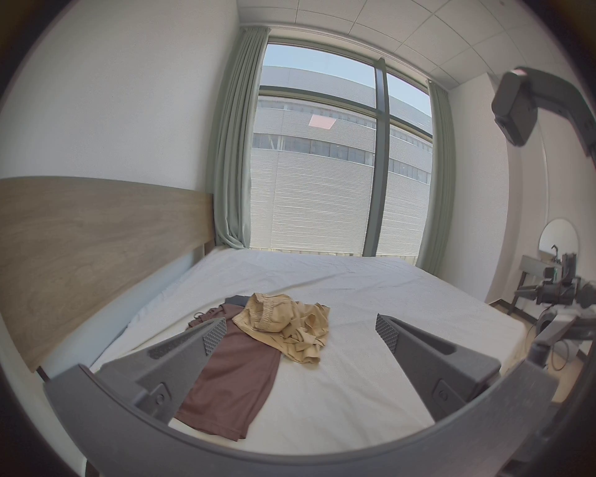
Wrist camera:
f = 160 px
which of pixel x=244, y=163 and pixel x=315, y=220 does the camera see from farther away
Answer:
Pixel x=315, y=220
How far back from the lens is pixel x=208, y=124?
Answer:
42.1 in
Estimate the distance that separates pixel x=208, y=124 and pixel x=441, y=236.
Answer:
110.9 in
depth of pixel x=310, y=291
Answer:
32.5 in
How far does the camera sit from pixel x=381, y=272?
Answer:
47.1 in
